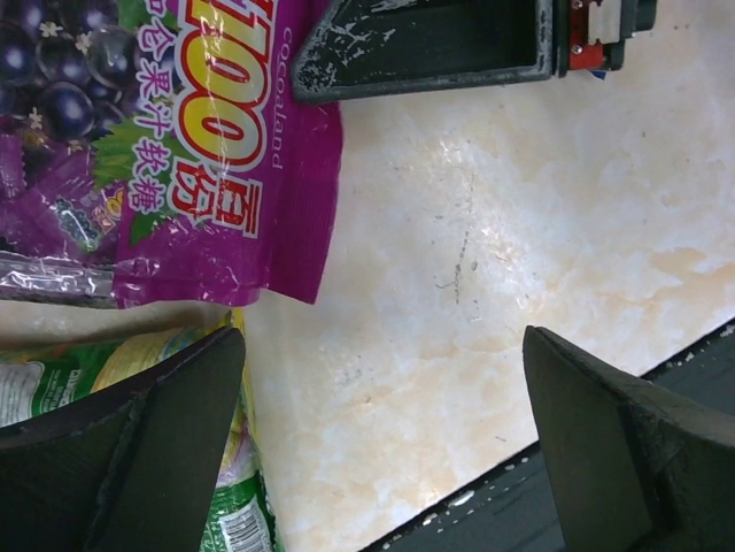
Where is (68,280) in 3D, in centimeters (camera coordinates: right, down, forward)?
(-8.6, 0.1, 14.4)

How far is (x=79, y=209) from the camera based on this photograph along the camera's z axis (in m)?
0.142

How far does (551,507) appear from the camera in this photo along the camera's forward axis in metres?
0.245

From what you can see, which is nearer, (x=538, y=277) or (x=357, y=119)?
(x=357, y=119)

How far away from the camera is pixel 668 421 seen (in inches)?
3.08

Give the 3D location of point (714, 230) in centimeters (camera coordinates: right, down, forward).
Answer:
(16.9, -2.2, 23.4)

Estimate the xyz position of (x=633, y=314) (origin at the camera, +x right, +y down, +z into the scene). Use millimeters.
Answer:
(129, 19, 235)

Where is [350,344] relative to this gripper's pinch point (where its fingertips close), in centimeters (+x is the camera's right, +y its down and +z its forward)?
(-1.2, 1.1, 6.9)

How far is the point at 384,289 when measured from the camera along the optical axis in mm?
216

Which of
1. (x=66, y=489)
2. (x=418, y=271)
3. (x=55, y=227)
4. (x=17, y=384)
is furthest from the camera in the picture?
(x=418, y=271)

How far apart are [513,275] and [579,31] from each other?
0.399ft

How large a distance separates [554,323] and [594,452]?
0.457 feet

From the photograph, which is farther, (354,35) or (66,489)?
(354,35)

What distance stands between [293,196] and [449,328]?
100 millimetres

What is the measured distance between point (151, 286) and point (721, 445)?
14.1 cm

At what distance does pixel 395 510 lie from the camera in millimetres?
235

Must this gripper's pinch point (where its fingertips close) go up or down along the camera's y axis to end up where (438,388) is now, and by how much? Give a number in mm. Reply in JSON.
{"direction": "down", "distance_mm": 32}

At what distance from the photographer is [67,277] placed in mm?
144

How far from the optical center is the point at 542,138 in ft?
0.704

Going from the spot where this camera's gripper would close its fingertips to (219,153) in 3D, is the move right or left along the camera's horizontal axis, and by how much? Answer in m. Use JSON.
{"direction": "left", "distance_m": 0.047}

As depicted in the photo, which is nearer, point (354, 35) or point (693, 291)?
point (354, 35)

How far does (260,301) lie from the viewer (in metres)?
0.209

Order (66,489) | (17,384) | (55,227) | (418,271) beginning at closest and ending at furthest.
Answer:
(66,489) → (55,227) → (17,384) → (418,271)

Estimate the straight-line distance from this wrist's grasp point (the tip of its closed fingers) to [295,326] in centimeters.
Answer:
7.3

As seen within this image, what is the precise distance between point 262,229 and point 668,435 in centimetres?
11.8

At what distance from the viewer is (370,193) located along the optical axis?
20.8cm
